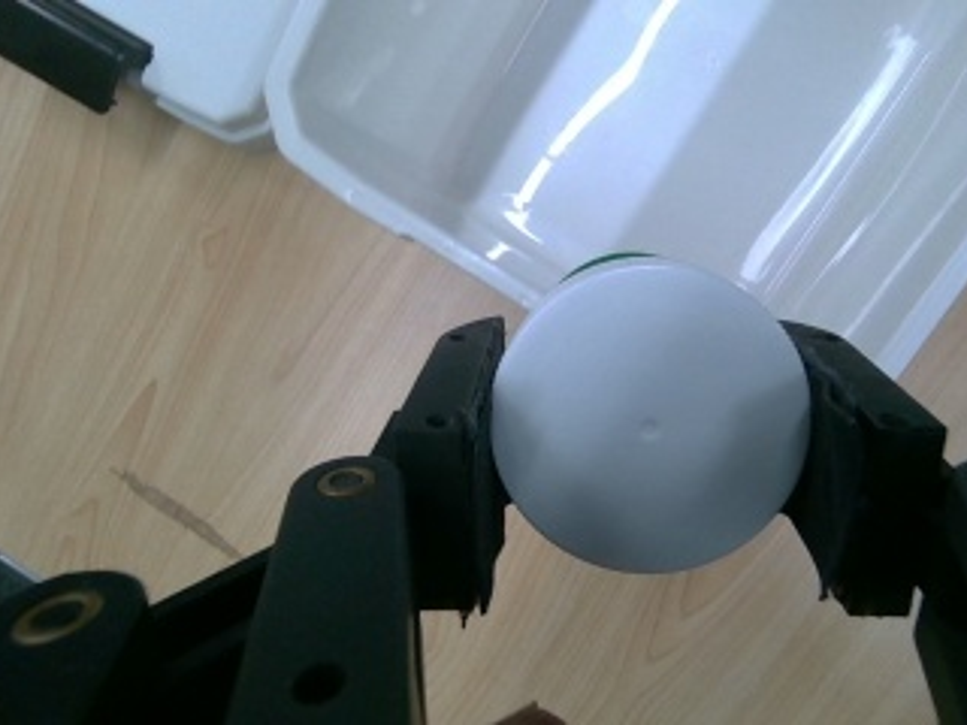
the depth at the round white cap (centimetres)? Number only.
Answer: 8.7
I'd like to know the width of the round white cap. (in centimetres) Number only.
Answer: 4.3
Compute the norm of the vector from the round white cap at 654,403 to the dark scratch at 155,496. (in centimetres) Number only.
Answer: 33.1
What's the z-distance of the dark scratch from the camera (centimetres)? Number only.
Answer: 32.7
